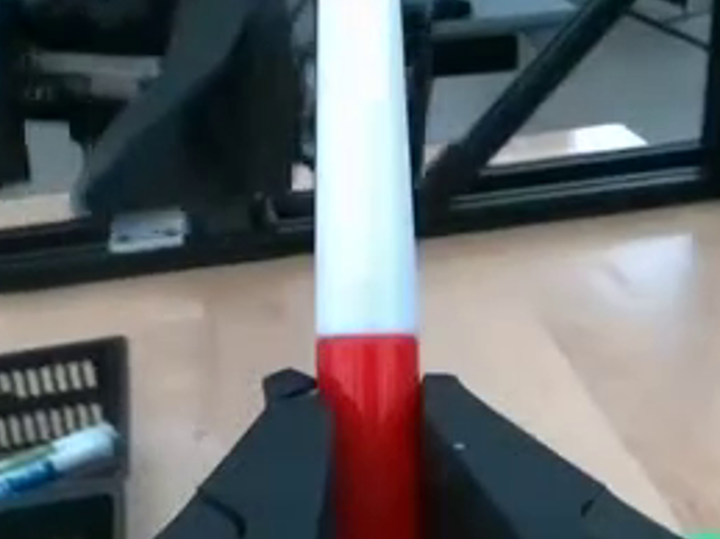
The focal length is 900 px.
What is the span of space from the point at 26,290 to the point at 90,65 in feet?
1.233

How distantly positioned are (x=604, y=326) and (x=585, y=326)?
0.034 feet

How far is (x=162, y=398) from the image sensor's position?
0.481 m

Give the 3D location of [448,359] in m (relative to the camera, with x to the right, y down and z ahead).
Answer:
(0.047, 0.049, 0.499)

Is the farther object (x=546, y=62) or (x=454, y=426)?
(x=546, y=62)

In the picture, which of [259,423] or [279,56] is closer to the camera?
[259,423]

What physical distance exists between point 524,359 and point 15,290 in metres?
0.338

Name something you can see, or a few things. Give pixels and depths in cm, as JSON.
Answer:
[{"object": "red-and-white marker", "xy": [360, 304], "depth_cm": 10.4}]

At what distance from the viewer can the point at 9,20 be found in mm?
248

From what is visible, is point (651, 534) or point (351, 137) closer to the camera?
point (651, 534)

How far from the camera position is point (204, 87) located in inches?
8.84

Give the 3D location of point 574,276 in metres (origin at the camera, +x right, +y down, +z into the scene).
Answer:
(0.131, 0.004, 0.573)

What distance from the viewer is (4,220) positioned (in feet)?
2.284

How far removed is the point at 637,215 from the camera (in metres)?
0.644

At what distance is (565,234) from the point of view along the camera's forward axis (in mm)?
620

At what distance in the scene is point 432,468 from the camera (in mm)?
92

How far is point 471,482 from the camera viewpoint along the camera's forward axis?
0.081m

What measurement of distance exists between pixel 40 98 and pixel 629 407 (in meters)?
0.319
